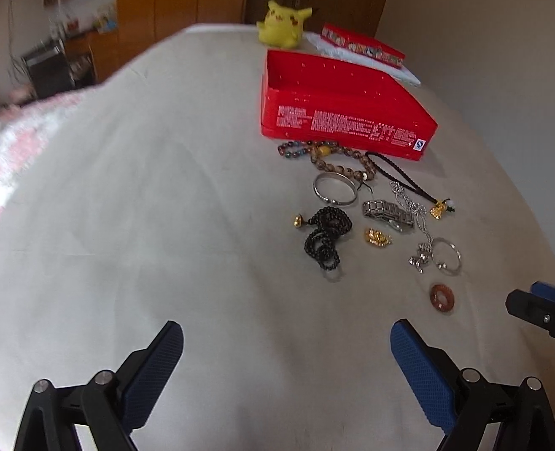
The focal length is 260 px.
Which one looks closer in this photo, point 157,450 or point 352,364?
point 157,450

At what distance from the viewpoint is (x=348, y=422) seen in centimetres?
13.8

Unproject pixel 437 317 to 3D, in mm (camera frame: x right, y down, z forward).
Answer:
(150, 83, 198)

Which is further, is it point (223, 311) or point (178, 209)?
point (178, 209)

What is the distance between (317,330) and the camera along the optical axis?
0.18 metres

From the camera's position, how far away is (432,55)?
124.5cm

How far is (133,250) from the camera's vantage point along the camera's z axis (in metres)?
0.20

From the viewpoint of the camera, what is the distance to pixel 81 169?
0.825 ft

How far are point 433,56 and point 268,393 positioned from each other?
6.507 feet

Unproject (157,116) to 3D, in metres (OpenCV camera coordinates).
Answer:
(-0.179, -0.165, 0.332)

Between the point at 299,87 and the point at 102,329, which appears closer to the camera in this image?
the point at 102,329

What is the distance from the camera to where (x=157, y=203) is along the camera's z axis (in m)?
0.23

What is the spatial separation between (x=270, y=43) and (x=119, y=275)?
765 millimetres

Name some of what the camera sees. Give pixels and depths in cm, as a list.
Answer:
- black beads (325,239): 22.6 cm
- small gold charm (378,238): 24.3 cm

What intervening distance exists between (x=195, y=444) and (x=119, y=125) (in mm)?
398

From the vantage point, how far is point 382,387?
15.6cm

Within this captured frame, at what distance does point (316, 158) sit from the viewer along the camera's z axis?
0.993ft

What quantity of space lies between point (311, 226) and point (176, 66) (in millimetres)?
500
